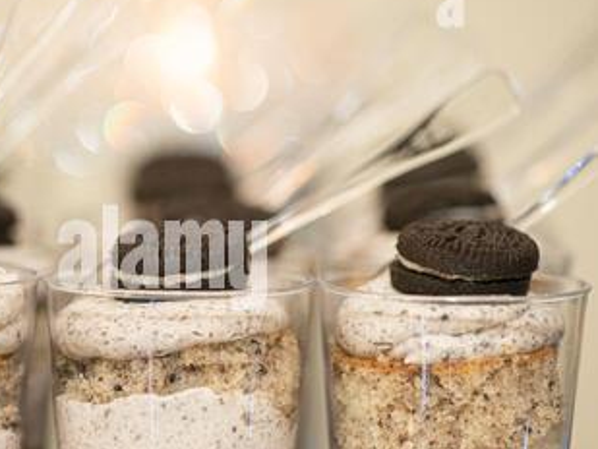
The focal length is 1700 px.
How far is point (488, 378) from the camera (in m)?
0.309
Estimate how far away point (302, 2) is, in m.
0.466
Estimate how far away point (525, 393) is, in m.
0.312
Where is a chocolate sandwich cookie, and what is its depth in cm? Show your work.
Pixel: (463, 260)
Endpoints: (393, 262), (538, 260)
Size in pixels = √((538 - 393)² + (262 - 260)²) = 145 px
Real size ≈ 2.6 cm
Depth = focal length × real size / size in pixels = 1700 × 2.6 / 145 = 30.5 cm
